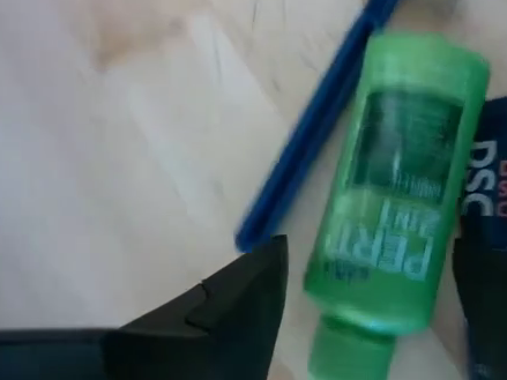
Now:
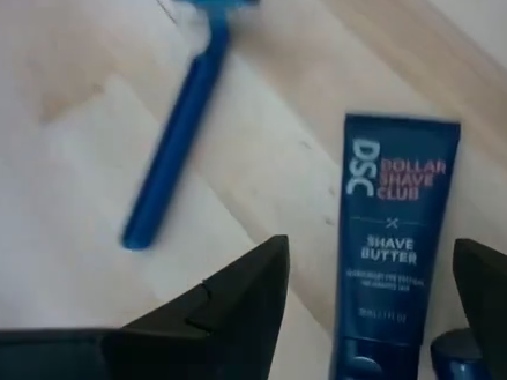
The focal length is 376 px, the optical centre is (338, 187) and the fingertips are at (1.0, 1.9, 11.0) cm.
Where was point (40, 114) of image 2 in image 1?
[95, 49]
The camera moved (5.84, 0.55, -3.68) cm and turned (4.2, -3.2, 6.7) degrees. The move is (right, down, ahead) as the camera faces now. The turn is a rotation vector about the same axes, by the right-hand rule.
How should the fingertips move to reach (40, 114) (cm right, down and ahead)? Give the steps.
In image 1: (95, 49)
Lens distortion: small
With the camera's turn undone = (95, 49) rotated by (-4.2, 3.2, -6.7) degrees = (116, 110)
Shift in x = 116 − 40 = 76 px
Pixels from centre = 116 − 338 = -222 px
Depth = (focal length × move right − pixels from centre × move ahead) / shift = (376 × 5.84 − (-222) × (-3.68)) / 76 = (2195.84 − 816.96) / 76 = 1378.88 / 76 = 18.1 cm
Right of the camera ≈ -14.5 cm
Down from the camera ≈ -3.6 cm
From the fingertips = (right, down, depth) − fingertips = (-14.5, -3.6, 18.1) − (1.0, 1.9, 11.0) = (-15.5, -5.5, 7.1) cm
If I closed now, would that point be between the fingertips? no
